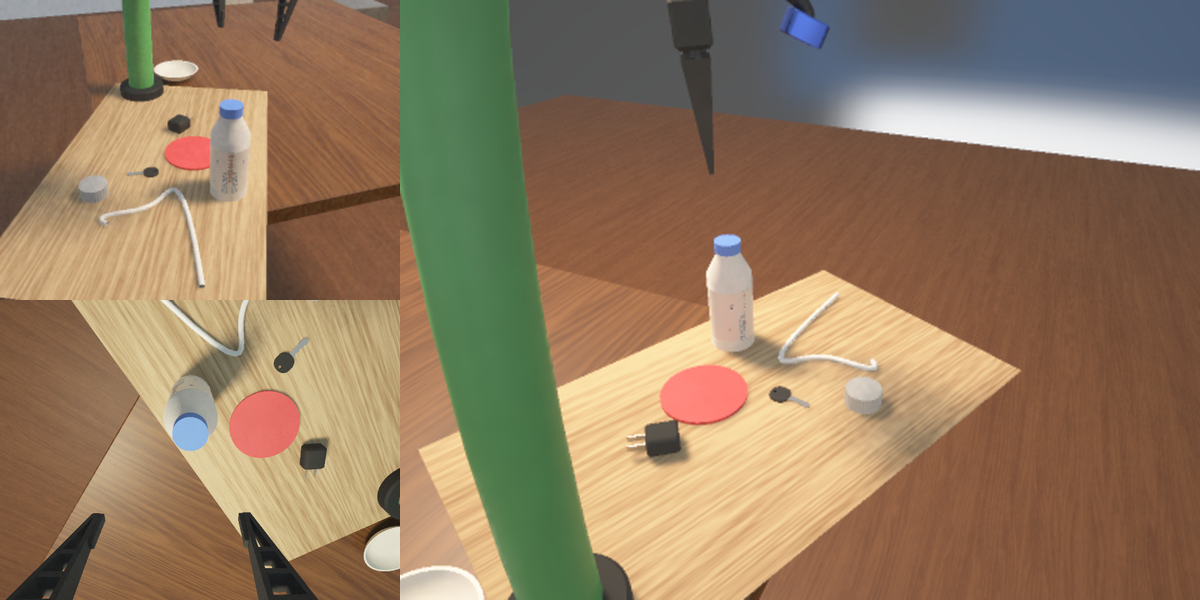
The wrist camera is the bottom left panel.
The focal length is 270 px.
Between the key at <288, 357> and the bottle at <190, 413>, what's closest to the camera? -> The bottle.
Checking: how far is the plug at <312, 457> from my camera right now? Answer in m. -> Roughly 0.360m.
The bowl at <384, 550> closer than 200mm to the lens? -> Nope.
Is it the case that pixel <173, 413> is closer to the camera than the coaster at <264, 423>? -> Yep.
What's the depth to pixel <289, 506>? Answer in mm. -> Roughly 419mm.
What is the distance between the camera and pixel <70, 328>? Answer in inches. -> Roughly 44.6in.
